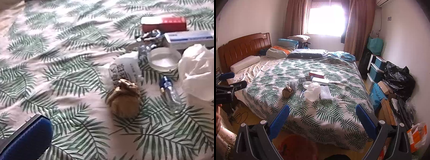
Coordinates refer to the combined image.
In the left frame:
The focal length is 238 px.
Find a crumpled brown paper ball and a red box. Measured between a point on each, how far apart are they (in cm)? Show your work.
Crumpled brown paper ball: pixel (123, 97), depth ≈ 46.1 cm
Red box: pixel (163, 24), depth ≈ 72.6 cm
Offset across the image ≈ 20.9 cm
Depth offset = 72.6 − 46.1 = 26.5 cm
Distance = √(offset across the image² + depth offset²) = √(20.9² + 26.5²) = 33.7 cm
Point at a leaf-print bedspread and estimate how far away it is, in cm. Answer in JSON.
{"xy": [69, 72], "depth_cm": 62.8}
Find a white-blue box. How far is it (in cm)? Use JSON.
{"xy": [188, 38], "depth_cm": 64.0}
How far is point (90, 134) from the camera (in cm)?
45.5
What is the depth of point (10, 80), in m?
0.622
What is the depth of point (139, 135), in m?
0.440
